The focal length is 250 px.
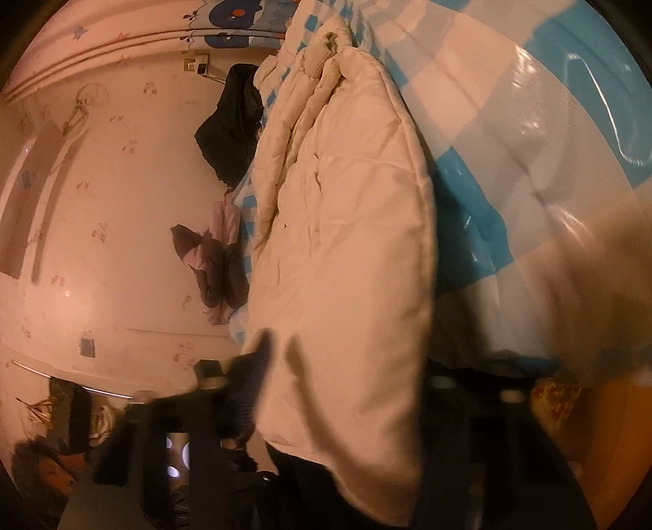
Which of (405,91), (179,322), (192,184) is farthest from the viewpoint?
(192,184)

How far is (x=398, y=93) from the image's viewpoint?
11.9cm

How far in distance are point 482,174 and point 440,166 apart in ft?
0.079

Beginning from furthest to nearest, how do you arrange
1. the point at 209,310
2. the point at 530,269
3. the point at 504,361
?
the point at 209,310 → the point at 504,361 → the point at 530,269

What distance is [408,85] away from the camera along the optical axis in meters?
0.108

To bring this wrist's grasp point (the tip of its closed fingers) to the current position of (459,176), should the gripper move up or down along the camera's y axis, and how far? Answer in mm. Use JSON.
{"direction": "up", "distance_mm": 77}

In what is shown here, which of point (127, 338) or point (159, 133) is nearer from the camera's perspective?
point (127, 338)

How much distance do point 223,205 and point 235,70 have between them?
67.1 cm

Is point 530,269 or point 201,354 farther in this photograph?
point 201,354

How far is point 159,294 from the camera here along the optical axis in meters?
0.889

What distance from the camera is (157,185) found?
3.173 feet

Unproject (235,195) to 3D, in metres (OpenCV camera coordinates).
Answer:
(-0.343, -0.294, 0.868)

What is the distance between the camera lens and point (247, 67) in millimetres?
789

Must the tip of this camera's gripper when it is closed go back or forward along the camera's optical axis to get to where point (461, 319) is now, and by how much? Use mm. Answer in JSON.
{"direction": "back", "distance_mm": 20}

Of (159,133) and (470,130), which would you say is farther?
(159,133)

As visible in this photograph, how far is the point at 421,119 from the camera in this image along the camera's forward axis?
0.103 m

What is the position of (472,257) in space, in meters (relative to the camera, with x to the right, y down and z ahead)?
(0.063, -0.007, 0.096)

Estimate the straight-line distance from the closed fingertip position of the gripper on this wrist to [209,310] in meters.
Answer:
0.707

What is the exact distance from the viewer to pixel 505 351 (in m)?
0.089

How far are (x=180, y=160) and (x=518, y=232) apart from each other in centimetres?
137.3

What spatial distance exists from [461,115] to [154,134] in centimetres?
154.0

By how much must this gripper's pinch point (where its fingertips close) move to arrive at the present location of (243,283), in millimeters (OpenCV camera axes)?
(-239, -9, 558)

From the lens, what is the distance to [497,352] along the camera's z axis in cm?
9.3

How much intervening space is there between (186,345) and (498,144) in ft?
3.600

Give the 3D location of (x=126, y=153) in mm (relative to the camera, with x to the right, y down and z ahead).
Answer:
(-1085, -649, 919)

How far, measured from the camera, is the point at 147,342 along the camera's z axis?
826 millimetres

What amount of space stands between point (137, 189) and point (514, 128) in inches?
53.91
